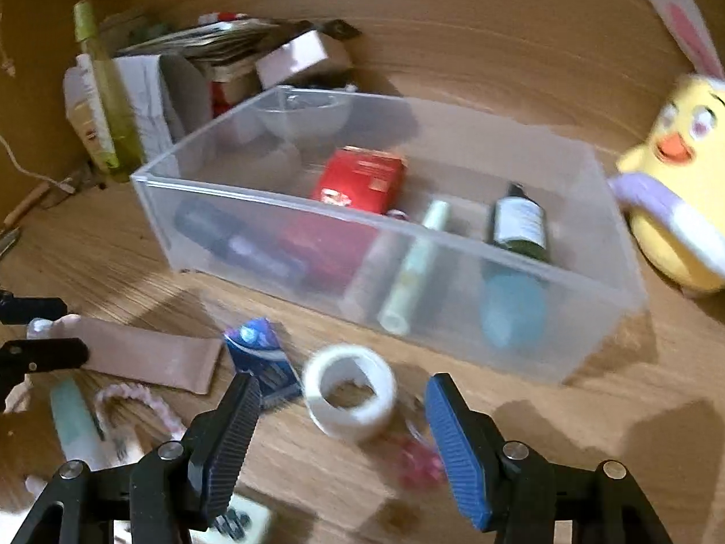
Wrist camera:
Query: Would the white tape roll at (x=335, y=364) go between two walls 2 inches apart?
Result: Yes.
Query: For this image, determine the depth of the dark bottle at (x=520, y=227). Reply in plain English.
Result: The dark bottle at (x=520, y=227) is at a depth of 7.0 inches.
